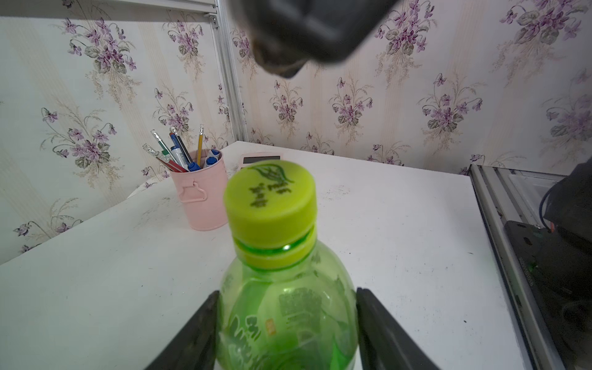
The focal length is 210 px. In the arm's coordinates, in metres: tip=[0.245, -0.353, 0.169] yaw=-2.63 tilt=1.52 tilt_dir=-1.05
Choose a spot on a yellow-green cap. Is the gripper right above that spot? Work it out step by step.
Yellow-green cap: at (270, 202)
Going straight down, the gripper lands at: (292, 299)
Gap right in the image ≈ -0.004 m
Gap up in the image ≈ -0.006 m, ignoring height (the point only appears above the landing spot because of the viewpoint)
Image right, in the arm's axes = (cos(yaw), sin(yaw)) = (cos(-2.63), sin(-2.63)) = (-0.872, -0.490)
Image up, in the arm's axes = (-sin(yaw), cos(yaw)) = (0.490, -0.872)
Move = gap right × image right + gap up × image up = -0.004 × (-0.872, -0.490) + (-0.006) × (0.490, -0.872) = (0.001, 0.007) m
Target = tip + move = (0.245, -0.353) + (0.001, 0.007) = (0.246, -0.346) m
Distance to move = √(0.001² + 0.007²) = 0.007 m
Lined up (within 0.02 m)? 0.007 < 0.02, so yes
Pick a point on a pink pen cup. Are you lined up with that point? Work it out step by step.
Pink pen cup: at (199, 195)
Going straight down, the gripper lands at: (292, 299)
Gap right in the image ≈ -0.161 m
Gap up in the image ≈ 0.234 m
Image right, in the arm's axes = (cos(yaw), sin(yaw)) = (cos(-2.63), sin(-2.63)) = (-0.872, -0.490)
Image up, in the arm's axes = (-sin(yaw), cos(yaw)) = (0.490, -0.872)
Move = gap right × image right + gap up × image up = -0.161 × (-0.872, -0.490) + 0.234 × (0.490, -0.872) = (0.255, -0.125) m
Target = tip + move = (0.245, -0.353) + (0.255, -0.125) = (0.500, -0.478) m
Distance to move = √(0.255² + (-0.125)²) = 0.284 m
Lined up (within 0.02 m)? 0.284 ≥ 0.02, so no
